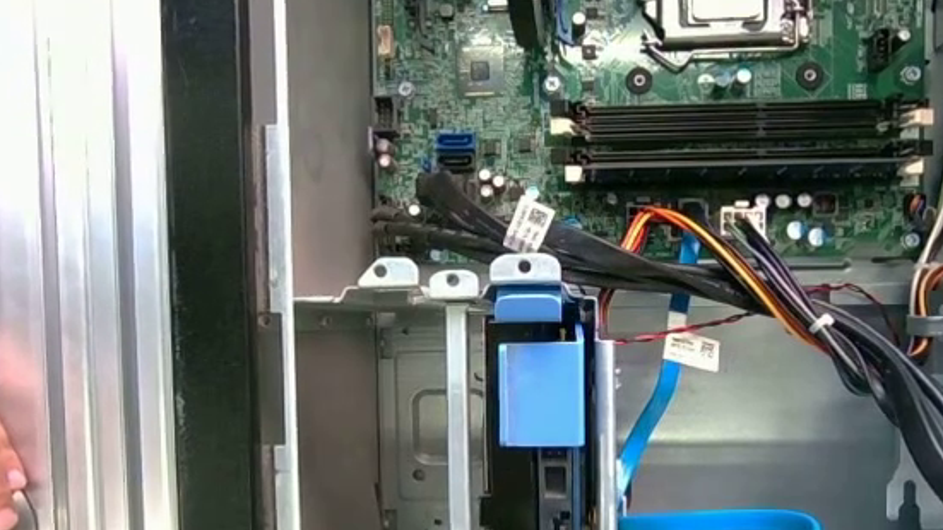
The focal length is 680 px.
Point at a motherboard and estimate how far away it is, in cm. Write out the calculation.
Location: (601, 76)
Edges: (375, 96), (925, 96)
Apparent size = 925 − 375 = 550 px
Real size ≈ 24.1 cm
Distance from the camera = focal length × real size / apparent size = 680 × 24.1 / 550 = 29.8 cm
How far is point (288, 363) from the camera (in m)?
0.16
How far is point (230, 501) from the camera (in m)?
0.16
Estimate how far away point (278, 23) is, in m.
0.16
